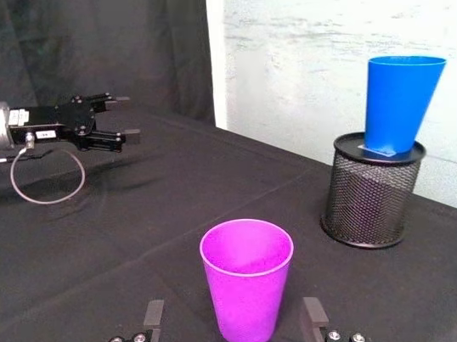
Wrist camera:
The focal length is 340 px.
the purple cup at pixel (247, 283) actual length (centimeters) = 9
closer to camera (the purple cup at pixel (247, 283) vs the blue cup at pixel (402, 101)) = purple cup
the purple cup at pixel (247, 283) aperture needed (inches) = 2
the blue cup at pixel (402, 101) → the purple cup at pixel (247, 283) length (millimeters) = 221
